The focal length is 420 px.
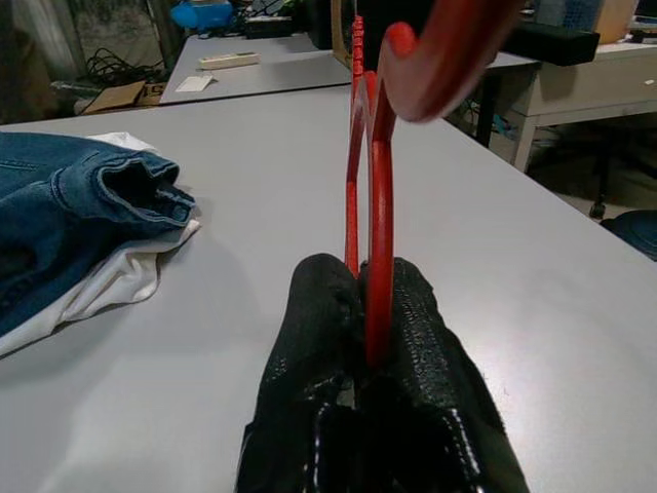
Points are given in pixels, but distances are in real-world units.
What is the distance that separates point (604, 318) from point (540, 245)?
7.7cm

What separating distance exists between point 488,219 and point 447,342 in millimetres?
308

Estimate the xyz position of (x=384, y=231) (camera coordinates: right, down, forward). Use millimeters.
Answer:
(9, -2, 64)

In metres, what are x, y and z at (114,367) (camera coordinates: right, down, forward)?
(-0.119, 0.070, 0.233)

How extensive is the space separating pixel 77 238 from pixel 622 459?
31.3cm

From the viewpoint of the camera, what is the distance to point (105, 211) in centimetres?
25.6

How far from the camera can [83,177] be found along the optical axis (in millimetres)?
247

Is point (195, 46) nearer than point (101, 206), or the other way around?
point (101, 206)

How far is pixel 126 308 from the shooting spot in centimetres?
27.4

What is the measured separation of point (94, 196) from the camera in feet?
0.820

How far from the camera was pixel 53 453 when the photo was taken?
192mm

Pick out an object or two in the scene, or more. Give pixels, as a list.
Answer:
- red bar (378, 222)

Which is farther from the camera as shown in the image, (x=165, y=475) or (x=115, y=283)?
(x=115, y=283)

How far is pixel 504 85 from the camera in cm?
87.2

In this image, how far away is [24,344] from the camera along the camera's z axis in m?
0.249

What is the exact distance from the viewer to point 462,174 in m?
0.415

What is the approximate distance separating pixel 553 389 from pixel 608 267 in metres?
0.128

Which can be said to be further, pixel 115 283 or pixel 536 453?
pixel 115 283
